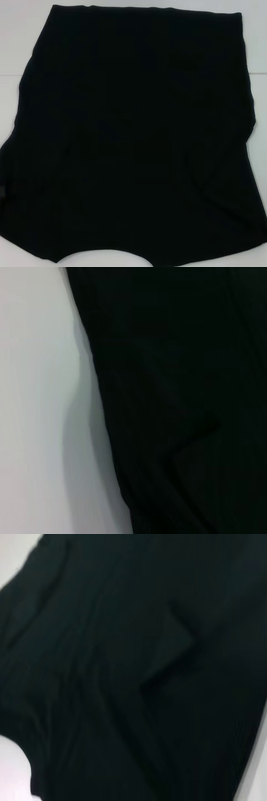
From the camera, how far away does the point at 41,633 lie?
45.4 centimetres

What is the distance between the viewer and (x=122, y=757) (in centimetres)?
28.7

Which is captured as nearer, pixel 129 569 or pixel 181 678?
pixel 181 678

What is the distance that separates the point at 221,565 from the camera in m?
0.307

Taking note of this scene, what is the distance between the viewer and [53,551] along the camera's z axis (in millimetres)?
533

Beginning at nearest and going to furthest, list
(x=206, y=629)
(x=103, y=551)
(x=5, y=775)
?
(x=206, y=629), (x=5, y=775), (x=103, y=551)

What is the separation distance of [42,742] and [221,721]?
0.201 metres

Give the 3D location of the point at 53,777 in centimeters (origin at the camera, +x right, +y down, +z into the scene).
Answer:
(-7.8, 10.7, 32.8)

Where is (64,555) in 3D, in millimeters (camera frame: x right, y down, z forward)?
(-103, -168, 505)

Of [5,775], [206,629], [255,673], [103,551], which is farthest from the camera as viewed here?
[103,551]

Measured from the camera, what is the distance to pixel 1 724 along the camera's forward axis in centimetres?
41.9

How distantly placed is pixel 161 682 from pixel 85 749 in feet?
0.317

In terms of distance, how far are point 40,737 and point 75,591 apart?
196 millimetres

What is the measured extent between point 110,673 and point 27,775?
0.458 ft

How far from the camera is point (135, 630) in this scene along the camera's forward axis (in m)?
0.343

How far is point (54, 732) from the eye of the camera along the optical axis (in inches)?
13.94

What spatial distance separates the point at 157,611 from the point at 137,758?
0.143 m

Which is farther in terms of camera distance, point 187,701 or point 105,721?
point 105,721

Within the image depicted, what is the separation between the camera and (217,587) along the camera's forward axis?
0.299 meters

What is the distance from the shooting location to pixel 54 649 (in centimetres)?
41.9

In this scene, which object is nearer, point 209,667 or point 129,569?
point 209,667

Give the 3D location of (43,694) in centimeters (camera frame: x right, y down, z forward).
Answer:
(-10.6, 3.2, 39.5)

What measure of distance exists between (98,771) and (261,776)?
13.8 cm
